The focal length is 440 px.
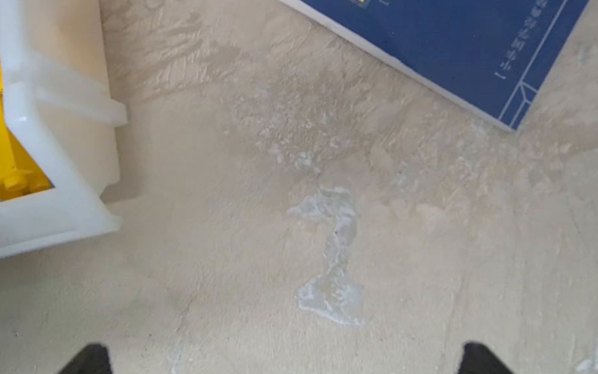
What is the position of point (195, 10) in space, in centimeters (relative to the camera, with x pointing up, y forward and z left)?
(9.1, 23.2, 5.7)

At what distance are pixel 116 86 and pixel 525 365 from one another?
23.4 cm

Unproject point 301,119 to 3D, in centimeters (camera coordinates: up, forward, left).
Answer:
(3.3, 22.0, -0.1)

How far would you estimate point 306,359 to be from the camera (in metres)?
0.216

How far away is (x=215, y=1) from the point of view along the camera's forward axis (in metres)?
0.230

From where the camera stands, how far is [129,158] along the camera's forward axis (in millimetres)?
235

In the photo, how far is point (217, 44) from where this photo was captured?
9.01 inches

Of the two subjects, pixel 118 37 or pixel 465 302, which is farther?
pixel 118 37

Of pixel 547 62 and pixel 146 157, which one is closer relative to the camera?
pixel 547 62

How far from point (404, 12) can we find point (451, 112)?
0.161ft

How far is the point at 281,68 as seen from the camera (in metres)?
0.222

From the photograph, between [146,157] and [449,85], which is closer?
[449,85]

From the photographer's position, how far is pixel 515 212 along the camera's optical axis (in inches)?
8.01

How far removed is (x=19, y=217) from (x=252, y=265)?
0.350ft

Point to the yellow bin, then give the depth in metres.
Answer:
(54, 8), 0.187 metres

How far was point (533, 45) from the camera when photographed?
19.4cm

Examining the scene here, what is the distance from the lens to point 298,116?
22.0 cm

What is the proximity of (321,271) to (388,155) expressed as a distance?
0.060m
